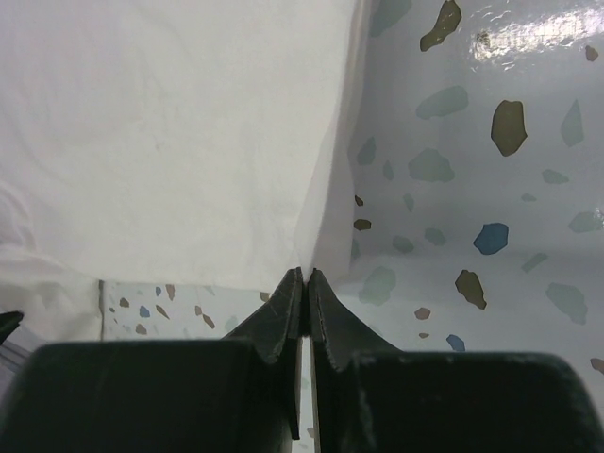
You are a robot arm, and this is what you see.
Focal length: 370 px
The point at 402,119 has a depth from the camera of 0.162 m.
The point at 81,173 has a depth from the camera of 0.330 m.
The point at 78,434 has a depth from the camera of 0.029 m.
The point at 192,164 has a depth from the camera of 0.246 m.
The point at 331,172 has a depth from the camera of 0.189 m.
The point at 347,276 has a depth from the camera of 0.203 m.
